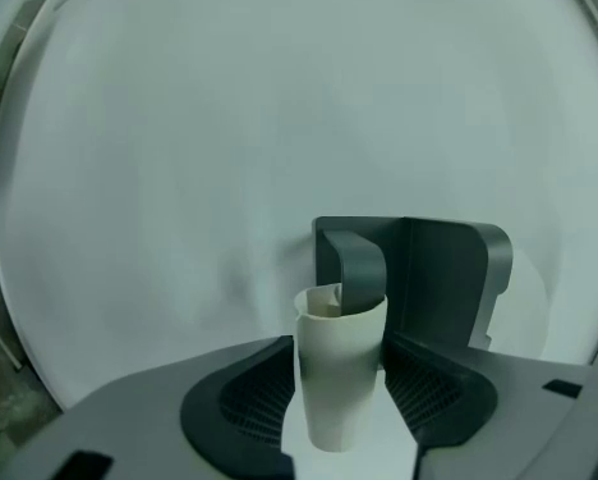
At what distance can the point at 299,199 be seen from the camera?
0.501 ft

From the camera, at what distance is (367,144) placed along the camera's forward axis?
0.472 ft

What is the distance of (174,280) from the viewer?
6.58 inches

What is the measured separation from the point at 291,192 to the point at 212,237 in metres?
0.076

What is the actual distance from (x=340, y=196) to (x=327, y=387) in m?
0.131

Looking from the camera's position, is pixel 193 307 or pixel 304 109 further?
pixel 193 307

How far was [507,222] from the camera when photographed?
0.152 meters

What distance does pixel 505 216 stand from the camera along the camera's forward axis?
151mm

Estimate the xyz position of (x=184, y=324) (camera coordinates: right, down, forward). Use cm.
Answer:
(-11.6, 8.2, 17.5)

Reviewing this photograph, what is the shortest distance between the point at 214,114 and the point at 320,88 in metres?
0.089

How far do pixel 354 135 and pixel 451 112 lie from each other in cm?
11.1

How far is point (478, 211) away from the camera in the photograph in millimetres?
151

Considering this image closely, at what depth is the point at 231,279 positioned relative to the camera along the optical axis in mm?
166

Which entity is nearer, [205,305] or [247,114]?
[247,114]

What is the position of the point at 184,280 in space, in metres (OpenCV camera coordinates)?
(-0.105, 0.036, 0.167)

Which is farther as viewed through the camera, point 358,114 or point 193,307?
point 193,307

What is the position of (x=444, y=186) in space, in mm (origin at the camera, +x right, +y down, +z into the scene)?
(135, -53, 148)

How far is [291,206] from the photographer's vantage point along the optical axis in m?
0.154

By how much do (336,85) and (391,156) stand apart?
77mm

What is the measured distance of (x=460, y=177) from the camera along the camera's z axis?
0.478 ft

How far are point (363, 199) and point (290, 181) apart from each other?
61 millimetres
